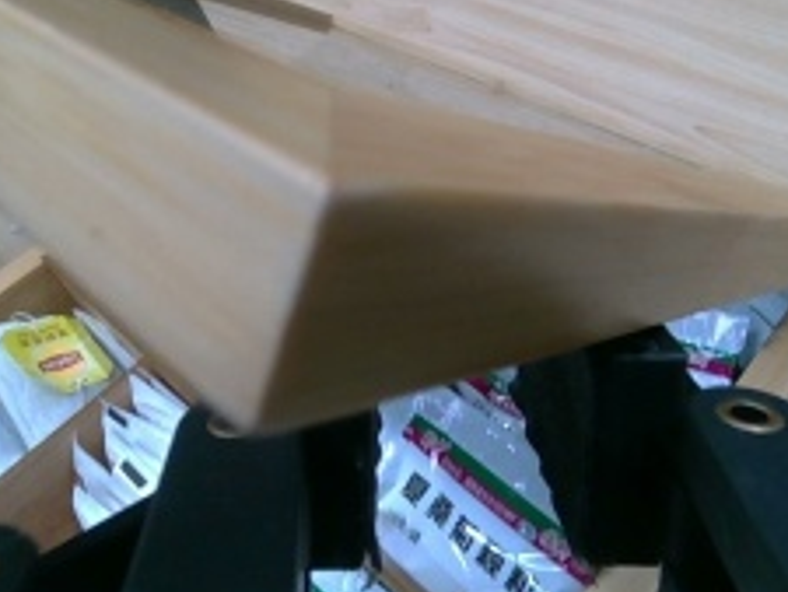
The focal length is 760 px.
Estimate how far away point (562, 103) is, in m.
0.390
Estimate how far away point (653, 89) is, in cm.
38.5
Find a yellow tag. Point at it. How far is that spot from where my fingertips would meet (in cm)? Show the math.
Where the fingertips would meet: at (447, 282), depth ≈ 11.2 cm
Yellow tag: at (57, 352), depth ≈ 25.2 cm
Ahead = object depth − fingertip depth = 25.2 − 11.2 = 14.0 cm
Right of the fingertips ≈ -11.8 cm
Down from the fingertips ≈ 3.2 cm
Straight-line distance = √(ahead² + right² + down²) = √(14.0² + (-11.8)² + 3.2²) = 18.6 cm
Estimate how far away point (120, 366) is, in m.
0.256
